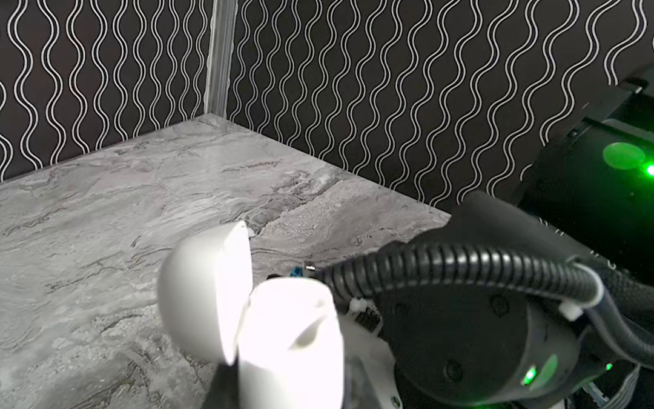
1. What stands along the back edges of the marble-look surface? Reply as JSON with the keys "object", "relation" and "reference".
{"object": "dark panels with wavy white lines", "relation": "behind", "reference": "marble-look surface"}
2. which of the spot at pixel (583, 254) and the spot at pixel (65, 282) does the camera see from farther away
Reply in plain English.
It would be the spot at pixel (65, 282).
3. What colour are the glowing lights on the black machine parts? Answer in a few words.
Bright green
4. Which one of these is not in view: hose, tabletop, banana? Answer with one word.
Banana
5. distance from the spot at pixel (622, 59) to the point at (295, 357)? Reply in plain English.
They're about 70.7 centimeters apart.
